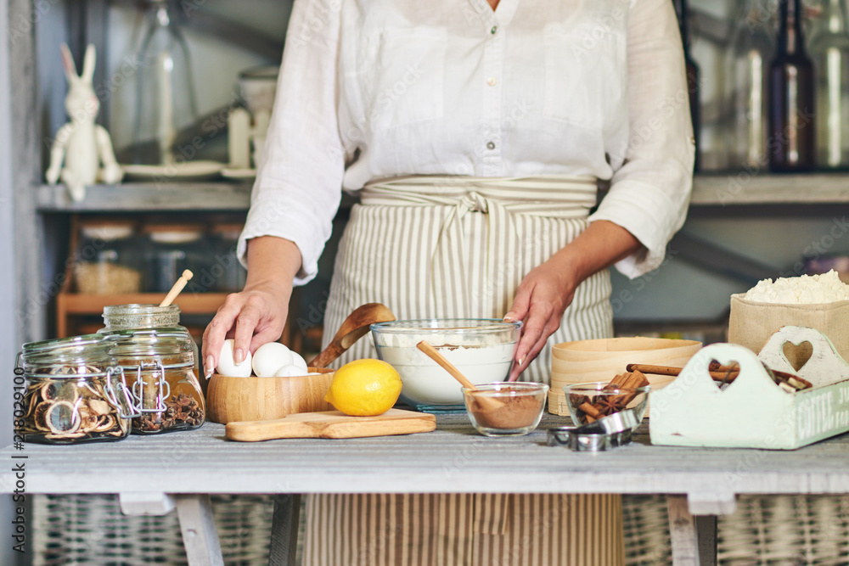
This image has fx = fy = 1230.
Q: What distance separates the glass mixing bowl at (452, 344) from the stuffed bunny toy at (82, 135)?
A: approx 1.25 metres
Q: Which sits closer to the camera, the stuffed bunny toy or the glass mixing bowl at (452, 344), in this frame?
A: The glass mixing bowl is nearer.
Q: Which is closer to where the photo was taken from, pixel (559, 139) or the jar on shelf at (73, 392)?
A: Pretty sure it's the jar on shelf at (73, 392).
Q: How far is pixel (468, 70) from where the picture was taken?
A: Somewhere near 1.77 metres.
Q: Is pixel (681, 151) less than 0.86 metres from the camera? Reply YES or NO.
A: NO
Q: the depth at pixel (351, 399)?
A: It's about 1.35 metres away.
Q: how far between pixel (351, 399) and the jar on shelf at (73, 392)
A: I get 0.30 metres.
